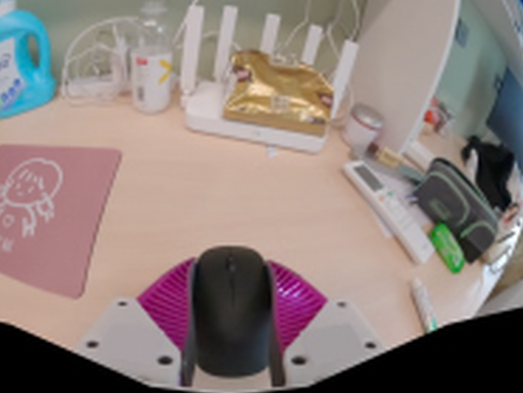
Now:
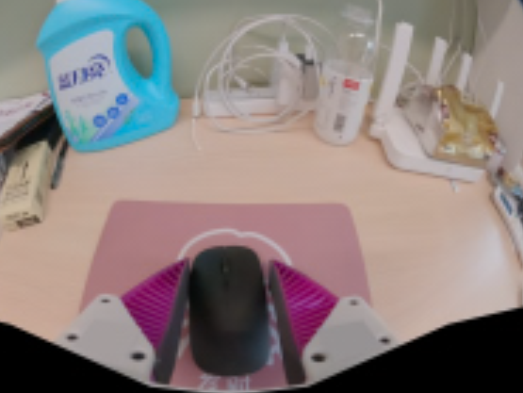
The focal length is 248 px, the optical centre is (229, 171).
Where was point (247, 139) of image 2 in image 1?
[84, 110]
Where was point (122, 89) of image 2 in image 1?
[17, 75]
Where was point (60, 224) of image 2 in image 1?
out of view
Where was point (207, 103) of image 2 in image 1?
[69, 86]
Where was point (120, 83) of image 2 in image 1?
[16, 72]
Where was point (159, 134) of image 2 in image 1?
[38, 107]
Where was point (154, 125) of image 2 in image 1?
[34, 101]
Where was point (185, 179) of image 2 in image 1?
[35, 133]
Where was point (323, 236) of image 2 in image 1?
[91, 168]
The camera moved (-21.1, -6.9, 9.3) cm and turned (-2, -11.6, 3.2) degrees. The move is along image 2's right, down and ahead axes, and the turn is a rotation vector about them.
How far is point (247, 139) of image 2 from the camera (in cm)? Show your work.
Match in image 1: (84, 110)
Lens distortion: too large to triangulate
Estimated depth: about 33.3 cm
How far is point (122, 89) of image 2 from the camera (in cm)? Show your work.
Match in image 1: (17, 75)
Lens distortion: too large to triangulate
Estimated depth: about 28.1 cm
